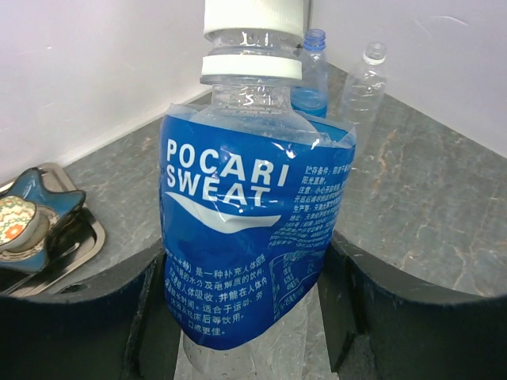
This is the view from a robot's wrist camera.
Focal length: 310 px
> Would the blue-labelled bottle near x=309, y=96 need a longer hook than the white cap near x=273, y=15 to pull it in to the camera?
yes
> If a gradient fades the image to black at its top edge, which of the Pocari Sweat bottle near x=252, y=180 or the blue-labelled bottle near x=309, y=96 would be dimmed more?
the blue-labelled bottle
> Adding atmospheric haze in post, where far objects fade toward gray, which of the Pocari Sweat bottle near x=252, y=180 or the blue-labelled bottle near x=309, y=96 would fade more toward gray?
the blue-labelled bottle
